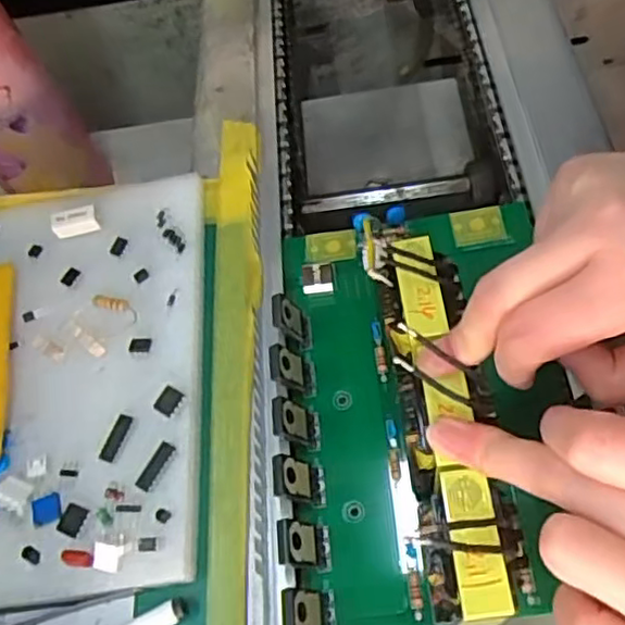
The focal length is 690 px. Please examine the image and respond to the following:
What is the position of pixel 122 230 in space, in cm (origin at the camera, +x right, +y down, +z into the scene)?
(-9.2, -4.0, 33.7)

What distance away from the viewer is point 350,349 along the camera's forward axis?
1.032 feet

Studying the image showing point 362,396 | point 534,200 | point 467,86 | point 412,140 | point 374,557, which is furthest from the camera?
point 412,140

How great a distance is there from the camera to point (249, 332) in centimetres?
30.7

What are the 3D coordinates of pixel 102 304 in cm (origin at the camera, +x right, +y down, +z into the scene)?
(-9.5, -0.4, 32.1)

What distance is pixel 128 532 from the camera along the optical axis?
27.1cm

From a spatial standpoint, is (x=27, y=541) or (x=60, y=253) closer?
(x=27, y=541)

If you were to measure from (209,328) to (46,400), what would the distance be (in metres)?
0.074

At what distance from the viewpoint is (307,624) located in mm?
250

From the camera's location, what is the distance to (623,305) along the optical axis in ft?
0.657

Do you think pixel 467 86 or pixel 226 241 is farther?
pixel 467 86

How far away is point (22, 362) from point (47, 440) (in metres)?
0.041

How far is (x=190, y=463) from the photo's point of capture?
28.1 cm

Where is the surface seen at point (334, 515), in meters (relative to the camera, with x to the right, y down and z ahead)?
(0.009, 0.080, 0.284)

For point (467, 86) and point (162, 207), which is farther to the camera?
point (467, 86)

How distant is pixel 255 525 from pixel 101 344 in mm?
105

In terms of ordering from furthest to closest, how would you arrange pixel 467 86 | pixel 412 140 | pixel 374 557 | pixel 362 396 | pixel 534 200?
pixel 412 140
pixel 467 86
pixel 534 200
pixel 362 396
pixel 374 557

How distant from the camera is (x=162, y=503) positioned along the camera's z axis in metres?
0.273

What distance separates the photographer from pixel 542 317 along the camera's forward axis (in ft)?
0.685

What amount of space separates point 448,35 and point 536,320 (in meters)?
0.466

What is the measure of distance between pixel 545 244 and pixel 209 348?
16.2 centimetres

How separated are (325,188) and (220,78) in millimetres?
125

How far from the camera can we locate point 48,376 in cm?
31.1
